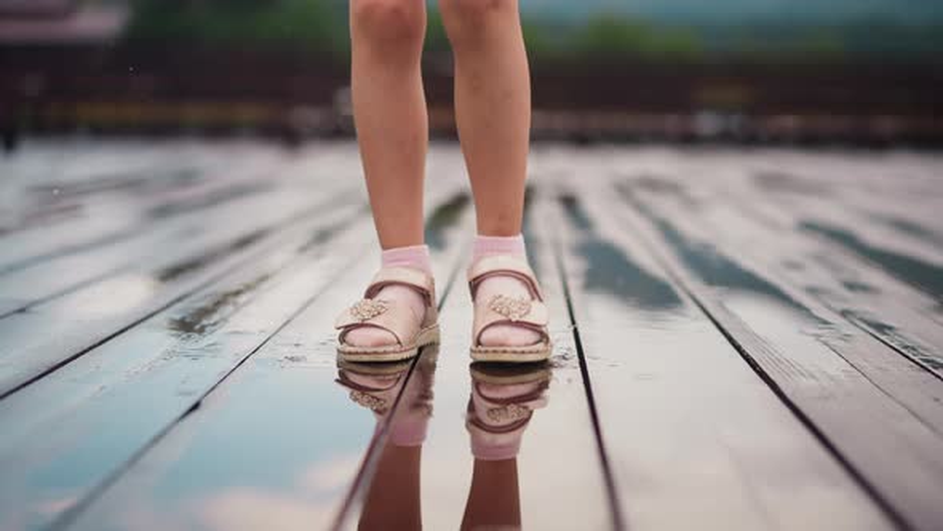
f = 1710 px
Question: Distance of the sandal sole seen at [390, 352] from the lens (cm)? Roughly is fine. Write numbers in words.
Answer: One hundred forty-seven centimetres.

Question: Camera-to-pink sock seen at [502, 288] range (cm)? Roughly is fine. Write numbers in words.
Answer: One hundred fifty-two centimetres.

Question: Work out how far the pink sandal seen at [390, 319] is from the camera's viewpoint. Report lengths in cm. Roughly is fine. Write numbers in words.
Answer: One hundred forty-eight centimetres.

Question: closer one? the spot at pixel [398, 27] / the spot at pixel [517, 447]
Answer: The spot at pixel [517, 447].

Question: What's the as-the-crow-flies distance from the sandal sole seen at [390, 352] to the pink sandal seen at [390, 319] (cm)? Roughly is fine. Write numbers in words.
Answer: Three centimetres.

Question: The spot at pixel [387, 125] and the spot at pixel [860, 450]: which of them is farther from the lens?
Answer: The spot at pixel [387, 125].

